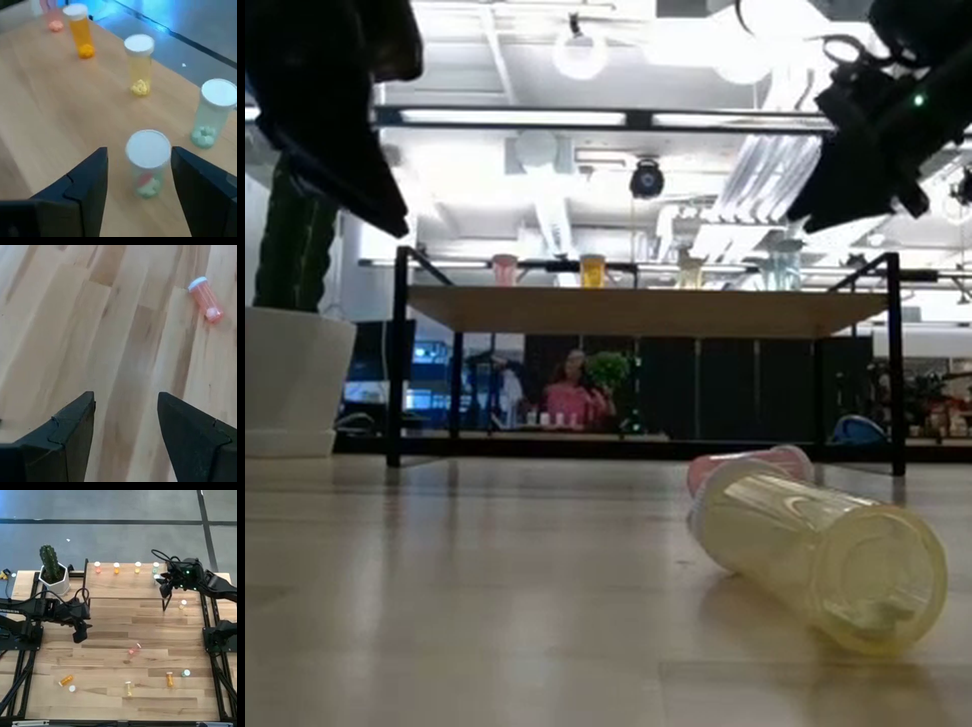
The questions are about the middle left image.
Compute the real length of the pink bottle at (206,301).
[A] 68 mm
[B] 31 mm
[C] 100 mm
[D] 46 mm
[A] 68 mm
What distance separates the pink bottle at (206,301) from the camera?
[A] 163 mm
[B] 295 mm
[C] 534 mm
[B] 295 mm
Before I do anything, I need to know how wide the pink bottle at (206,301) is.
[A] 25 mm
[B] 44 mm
[A] 25 mm
